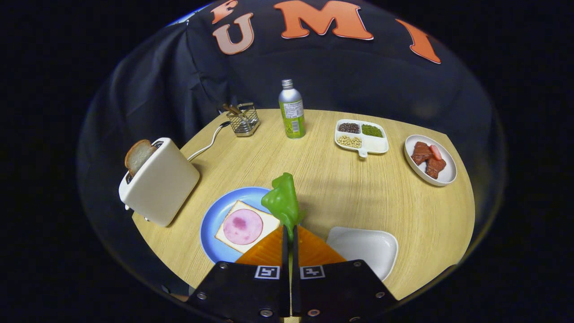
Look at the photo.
Q: The green bottle at (291, 110) or the leafy greens at (282, 201): which one is nearer the camera? Answer in a sentence.
A: In the depth comparison of the green bottle at (291, 110) and the leafy greens at (282, 201), the closer one is the leafy greens.
Q: Quick one: depth of the blue plate at (214, 220), in inches? Roughly is fine. Answer in a sentence.
A: The distance from the camera to the blue plate at (214, 220) is 10 inches.
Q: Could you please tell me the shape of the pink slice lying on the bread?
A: Round
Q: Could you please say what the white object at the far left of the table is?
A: It is a toaster with a slice of bread in it.
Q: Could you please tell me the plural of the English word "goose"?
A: Geese
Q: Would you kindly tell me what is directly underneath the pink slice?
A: A square slice of white bread
Q: What's the depth to the spot at (276, 204), in inches? Roughly is fine. Answer in a sentence.
A: Judging by eye, the spot at (276, 204) is 6 inches from the camera.
